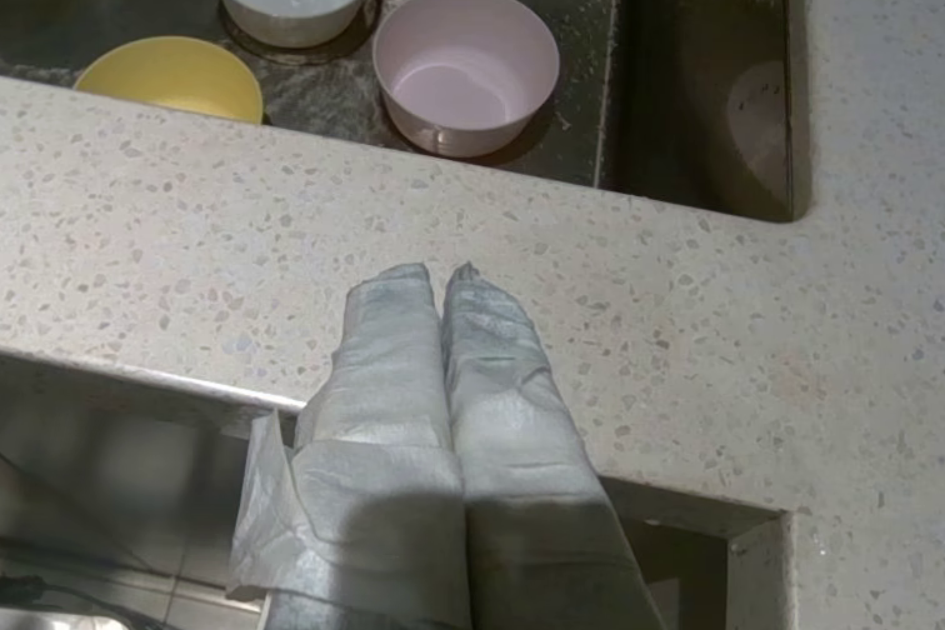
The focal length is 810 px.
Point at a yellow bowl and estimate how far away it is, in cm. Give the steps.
Pixel: (178, 73)
Edges: (99, 58), (259, 87)
Size in the image = √((259 − 99)² + (87 − 58)²) = 163 px
Real size ≈ 10.7 cm
Distance from the camera = focal length × real size / size in the image = 810 × 10.7 / 163 = 53.2 cm
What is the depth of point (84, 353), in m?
0.24
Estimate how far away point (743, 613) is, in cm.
24.2
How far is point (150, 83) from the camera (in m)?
0.52
